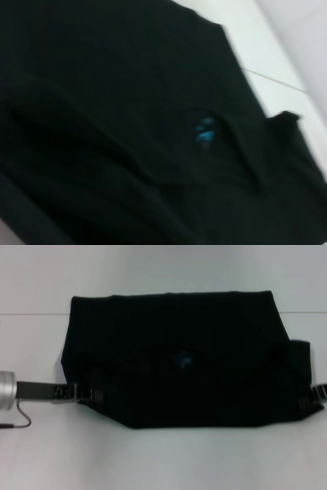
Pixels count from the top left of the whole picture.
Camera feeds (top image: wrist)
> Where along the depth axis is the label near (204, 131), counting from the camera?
16.0 inches.
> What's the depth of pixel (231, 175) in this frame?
15.6 inches.
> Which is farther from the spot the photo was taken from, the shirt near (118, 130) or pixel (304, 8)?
Pixel (304, 8).
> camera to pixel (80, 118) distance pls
10.2 inches.
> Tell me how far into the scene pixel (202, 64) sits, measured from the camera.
19.6 inches.
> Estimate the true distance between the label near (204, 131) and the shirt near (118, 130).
5.6 inches.
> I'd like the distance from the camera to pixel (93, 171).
9.4 inches.
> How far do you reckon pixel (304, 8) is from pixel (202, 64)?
20.8 inches.
